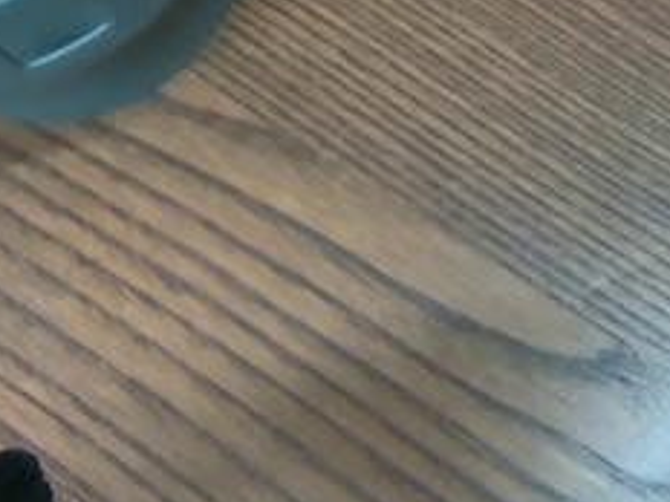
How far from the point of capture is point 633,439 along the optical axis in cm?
18.3

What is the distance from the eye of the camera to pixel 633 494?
18.1cm

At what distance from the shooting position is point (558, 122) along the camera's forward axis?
202mm

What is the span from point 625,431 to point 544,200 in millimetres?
51

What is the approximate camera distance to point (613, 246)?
193 millimetres

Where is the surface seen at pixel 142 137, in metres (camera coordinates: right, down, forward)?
(-0.041, -0.026, 0.221)

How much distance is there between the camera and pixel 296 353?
0.202 metres

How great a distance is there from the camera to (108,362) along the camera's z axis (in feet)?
0.687

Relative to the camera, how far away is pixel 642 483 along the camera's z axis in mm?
181

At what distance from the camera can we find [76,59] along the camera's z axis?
17.9 cm

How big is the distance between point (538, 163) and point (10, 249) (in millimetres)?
115

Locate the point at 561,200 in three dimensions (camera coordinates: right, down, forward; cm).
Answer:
(4.9, -1.1, 19.8)

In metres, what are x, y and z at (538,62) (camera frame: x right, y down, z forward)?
(0.046, -0.043, 0.207)

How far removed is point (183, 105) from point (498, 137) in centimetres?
7.1

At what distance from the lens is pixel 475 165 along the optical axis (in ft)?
0.668

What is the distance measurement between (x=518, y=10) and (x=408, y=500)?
110mm
